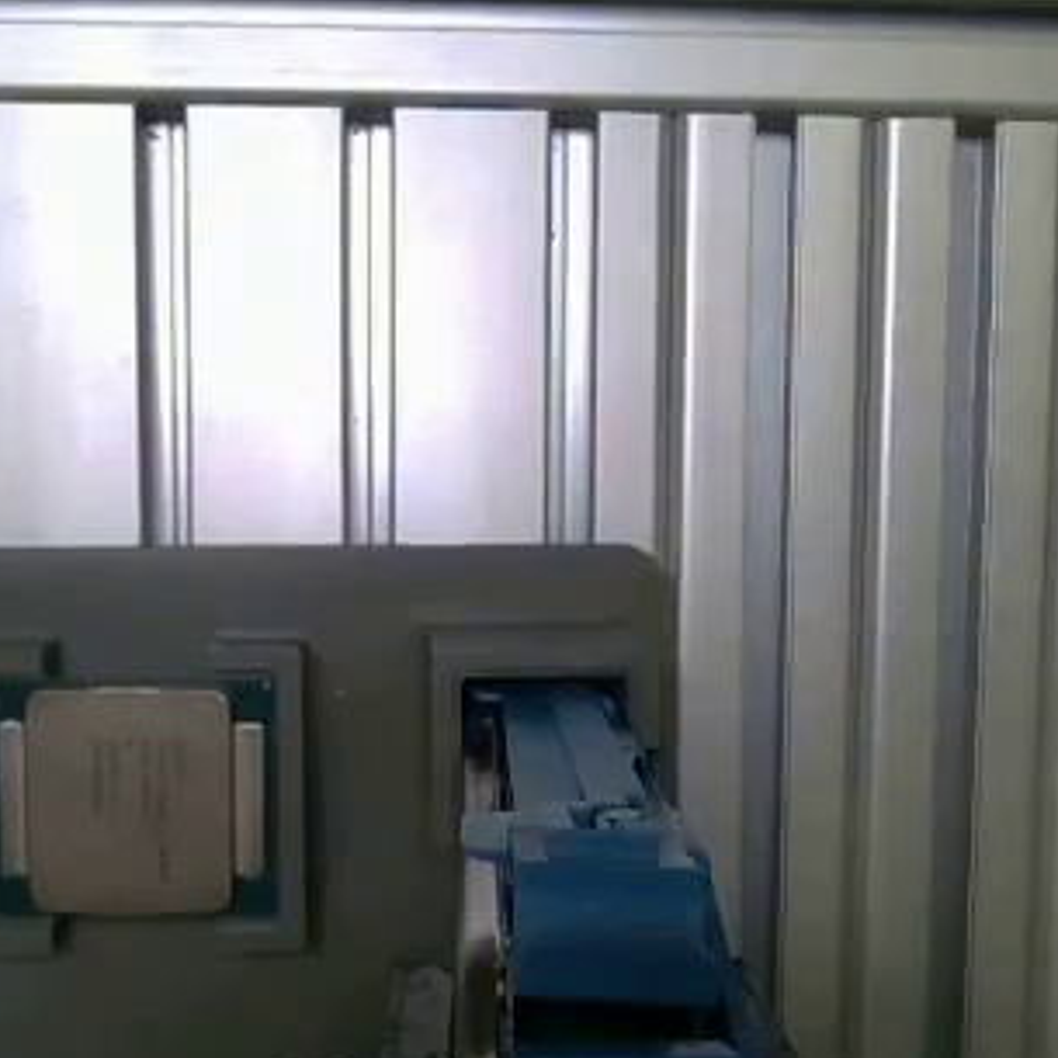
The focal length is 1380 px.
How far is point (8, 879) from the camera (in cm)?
25.2
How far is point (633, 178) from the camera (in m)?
0.264
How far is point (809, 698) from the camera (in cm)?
27.5
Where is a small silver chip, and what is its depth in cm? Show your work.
Pixel: (130, 768)
Edge pixels: (130, 688), (130, 914)
Apparent size = 914 - 688 = 226 px
True size ≈ 4.2 cm
Distance = focal length · true size / apparent size = 1380 · 4.2 / 226 = 25.6 cm
